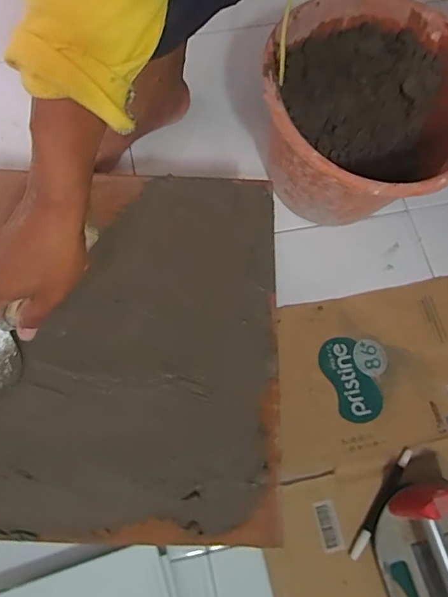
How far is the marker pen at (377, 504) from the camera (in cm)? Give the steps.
Edges: (409, 447), (352, 560)
Actual size parallel to the image plane: about 15.5 cm
Size in pixels = sqrt((409 - 352)^2 + (560 - 447)^2) = 127 px
Focal length: about 470 px
Distance from the camera = focal length * actual size / size in pixels = 470 * 15.5 / 127 = 57.4 cm
